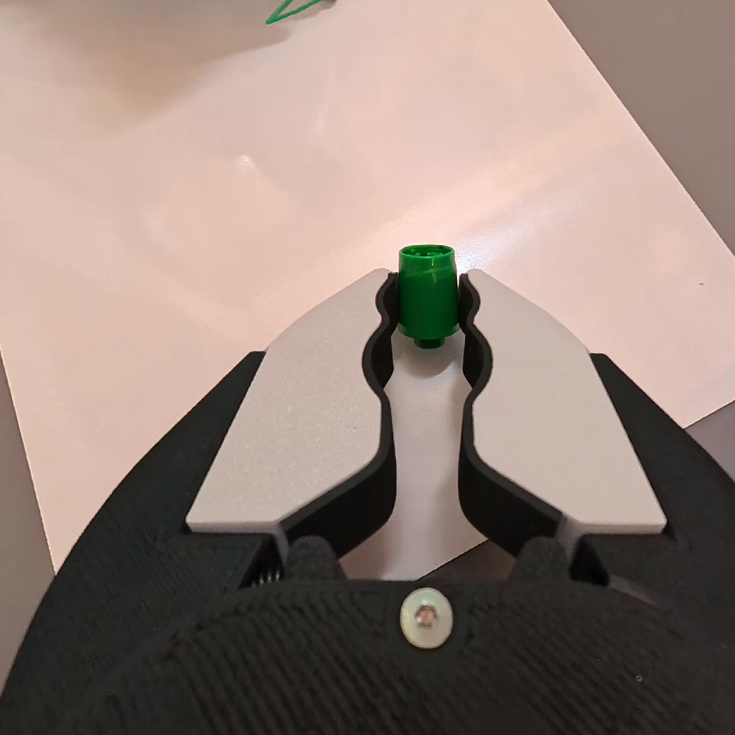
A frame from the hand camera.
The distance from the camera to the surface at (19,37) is 18.2 cm.
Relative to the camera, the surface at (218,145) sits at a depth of 16.5 cm.
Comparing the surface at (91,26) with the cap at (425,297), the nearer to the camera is the cap at (425,297).
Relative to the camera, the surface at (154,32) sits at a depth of 17.6 cm.
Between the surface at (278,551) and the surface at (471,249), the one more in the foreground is the surface at (278,551).
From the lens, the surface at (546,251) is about 14.5 cm away.
